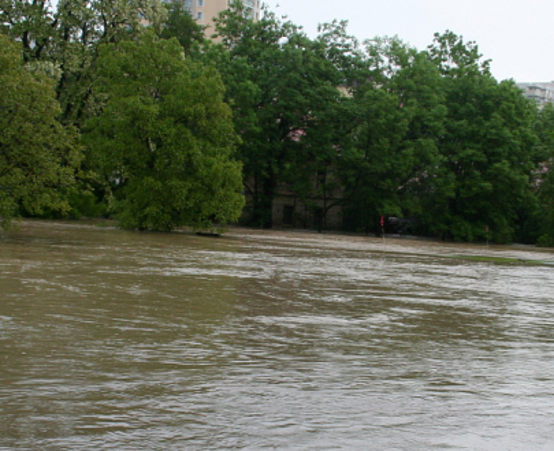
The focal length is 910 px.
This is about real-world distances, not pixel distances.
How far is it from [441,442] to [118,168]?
4388 centimetres

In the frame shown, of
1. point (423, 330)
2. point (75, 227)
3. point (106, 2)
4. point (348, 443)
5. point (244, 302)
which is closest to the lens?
point (348, 443)

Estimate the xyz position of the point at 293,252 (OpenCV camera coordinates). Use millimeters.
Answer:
(623, 1014, 34435)

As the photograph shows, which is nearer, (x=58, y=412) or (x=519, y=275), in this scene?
(x=58, y=412)

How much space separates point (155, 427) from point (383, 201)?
2561 inches

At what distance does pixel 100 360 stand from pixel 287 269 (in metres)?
15.2

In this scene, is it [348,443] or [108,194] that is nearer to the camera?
[348,443]

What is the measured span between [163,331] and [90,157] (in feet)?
141

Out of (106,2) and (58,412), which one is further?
(106,2)

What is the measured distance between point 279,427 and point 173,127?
136ft

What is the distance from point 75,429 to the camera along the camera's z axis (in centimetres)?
578

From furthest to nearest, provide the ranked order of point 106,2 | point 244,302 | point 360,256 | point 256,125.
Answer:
point 256,125, point 106,2, point 360,256, point 244,302

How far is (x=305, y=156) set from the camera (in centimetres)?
7185

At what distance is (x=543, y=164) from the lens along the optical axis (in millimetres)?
77263

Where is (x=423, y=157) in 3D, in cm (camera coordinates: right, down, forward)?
(1127, -520, 7036)

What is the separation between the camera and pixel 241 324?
11719 mm

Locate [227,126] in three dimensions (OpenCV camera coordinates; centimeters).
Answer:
(-262, -526, 4864)

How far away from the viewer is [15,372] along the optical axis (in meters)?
7.56

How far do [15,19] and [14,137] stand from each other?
92.3 feet

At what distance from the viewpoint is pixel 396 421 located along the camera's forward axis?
6.46 m

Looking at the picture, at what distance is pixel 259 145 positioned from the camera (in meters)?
69.8

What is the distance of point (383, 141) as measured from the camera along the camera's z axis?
68.7m

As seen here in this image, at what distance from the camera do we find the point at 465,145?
72366 mm
